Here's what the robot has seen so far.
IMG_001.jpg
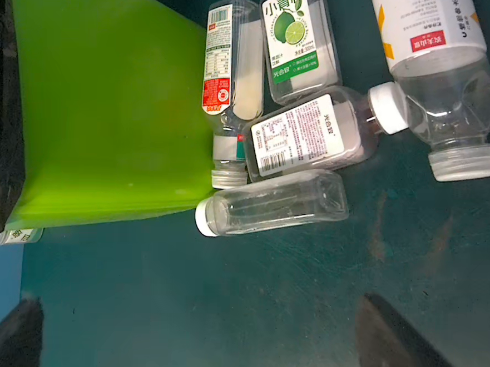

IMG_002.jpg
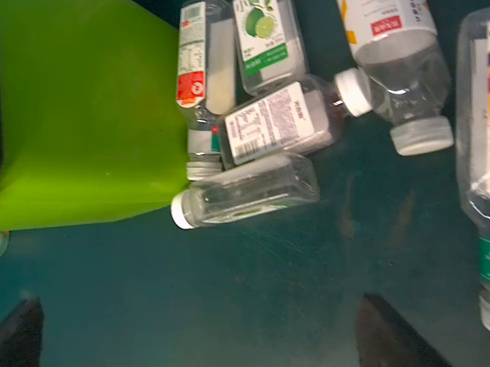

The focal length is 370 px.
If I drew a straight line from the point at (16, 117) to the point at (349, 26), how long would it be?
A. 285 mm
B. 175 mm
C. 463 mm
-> A.
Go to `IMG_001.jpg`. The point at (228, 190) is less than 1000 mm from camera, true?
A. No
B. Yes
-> B.
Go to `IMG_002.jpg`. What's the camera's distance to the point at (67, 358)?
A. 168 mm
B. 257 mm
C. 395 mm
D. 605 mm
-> D.
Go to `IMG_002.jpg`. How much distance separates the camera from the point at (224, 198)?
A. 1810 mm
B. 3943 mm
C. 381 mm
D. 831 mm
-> C.
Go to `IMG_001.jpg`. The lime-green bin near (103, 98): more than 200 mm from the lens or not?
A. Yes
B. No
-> A.
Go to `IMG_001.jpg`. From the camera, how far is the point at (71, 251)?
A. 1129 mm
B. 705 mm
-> B.
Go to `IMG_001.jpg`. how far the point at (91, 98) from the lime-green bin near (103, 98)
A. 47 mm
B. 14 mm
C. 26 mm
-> B.
